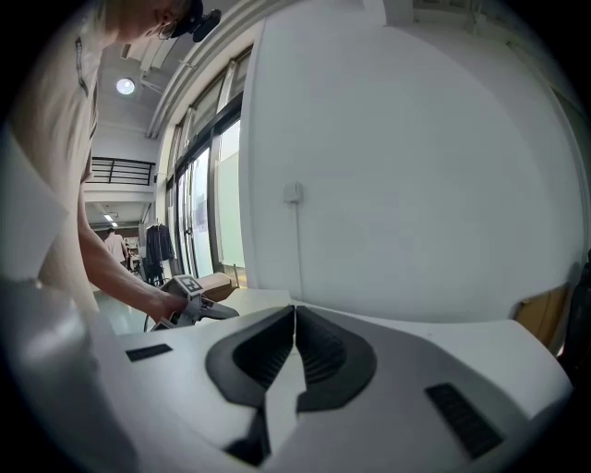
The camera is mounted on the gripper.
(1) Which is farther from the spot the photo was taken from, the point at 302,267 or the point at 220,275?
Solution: The point at 220,275.
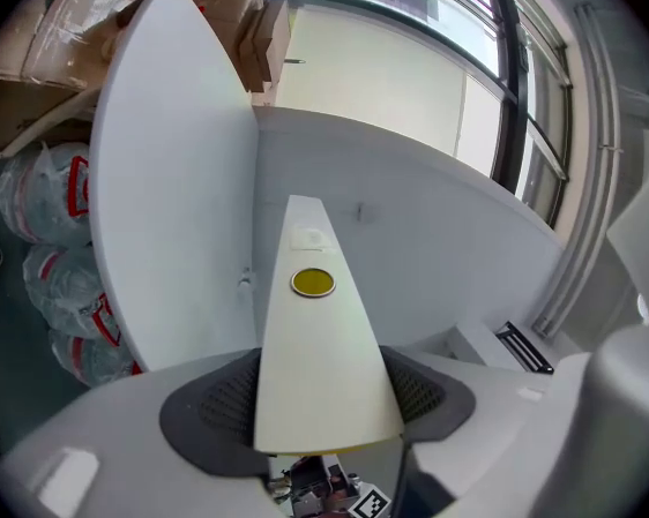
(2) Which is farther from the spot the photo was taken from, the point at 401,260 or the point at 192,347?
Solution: The point at 401,260.
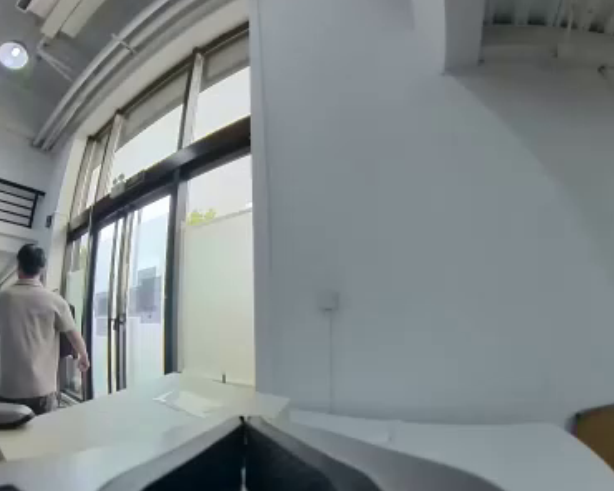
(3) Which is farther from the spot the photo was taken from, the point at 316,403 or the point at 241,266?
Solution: The point at 241,266.
